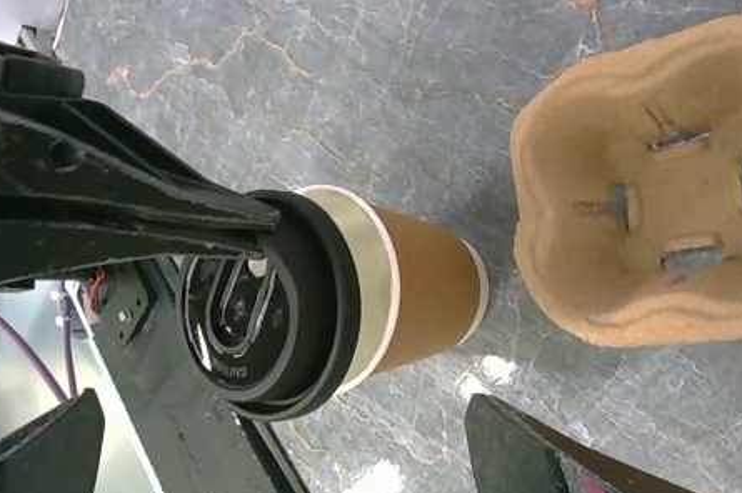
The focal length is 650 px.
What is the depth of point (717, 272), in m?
0.234
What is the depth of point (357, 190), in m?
0.376
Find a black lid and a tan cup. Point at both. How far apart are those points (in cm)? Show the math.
Black lid: at (270, 322), depth ≈ 23.0 cm
Tan cup: at (422, 277), depth ≈ 26.1 cm
Difference in the image plane ≈ 6.2 cm
Depth difference = 26.1 − 23.0 = 3.1 cm
Straight-line distance = √(difference in the image plane² + depth difference²) = √(6.2² + 3.1²) = 6.9 cm
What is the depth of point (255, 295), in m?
0.237
